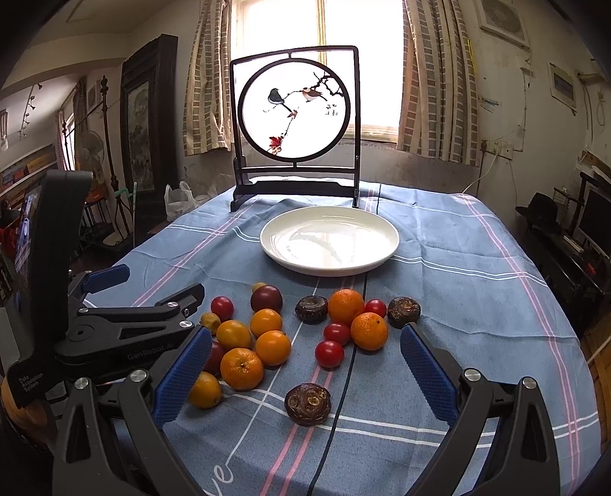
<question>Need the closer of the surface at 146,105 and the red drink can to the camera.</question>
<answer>Red drink can not visible.</answer>
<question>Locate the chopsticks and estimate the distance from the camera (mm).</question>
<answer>Chopsticks not visible.</answer>
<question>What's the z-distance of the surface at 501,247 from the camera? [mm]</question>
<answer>401 mm.</answer>
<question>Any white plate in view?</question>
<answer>Yes.</answer>
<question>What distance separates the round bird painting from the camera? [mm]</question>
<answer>525 mm.</answer>
